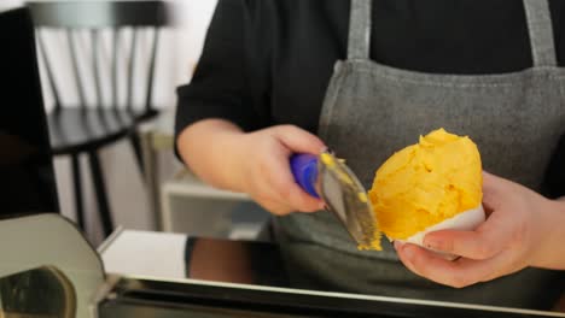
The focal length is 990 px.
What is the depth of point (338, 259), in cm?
120.6
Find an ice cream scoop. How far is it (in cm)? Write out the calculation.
Pixel: (429, 188)
Endpoints: (379, 222), (478, 154)
Apparent size = √((478 − 379)² + (222 − 154)²) = 120 px
Real size ≈ 10.5 cm
Distance from the camera = focal length × real size ÷ apparent size = 990 × 10.5 ÷ 120 = 86.6 cm
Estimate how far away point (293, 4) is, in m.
1.243
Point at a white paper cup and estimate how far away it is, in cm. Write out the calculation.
Pixel: (450, 224)
Endpoints: (402, 242), (484, 213)
Apparent size = √((484 − 402)² + (242 − 213)²) = 87 px
Real size ≈ 7.7 cm
Distance from the camera = focal length × real size ÷ apparent size = 990 × 7.7 ÷ 87 = 87.6 cm
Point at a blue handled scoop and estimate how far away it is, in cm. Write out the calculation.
Pixel: (338, 194)
Endpoints: (303, 154), (379, 249)
Apparent size = √((379 − 303)² + (249 − 154)²) = 122 px
Real size ≈ 9.8 cm
Distance from the camera = focal length × real size ÷ apparent size = 990 × 9.8 ÷ 122 = 79.5 cm
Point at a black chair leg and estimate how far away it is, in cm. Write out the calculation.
Pixel: (100, 193)
Endpoints: (92, 151), (109, 235)
Apparent size = √((109 − 92)² + (235 − 151)²) = 86 px
Real size ≈ 24.8 cm
Distance from the camera = focal length × real size ÷ apparent size = 990 × 24.8 ÷ 86 = 285.5 cm
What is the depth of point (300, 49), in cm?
123.3
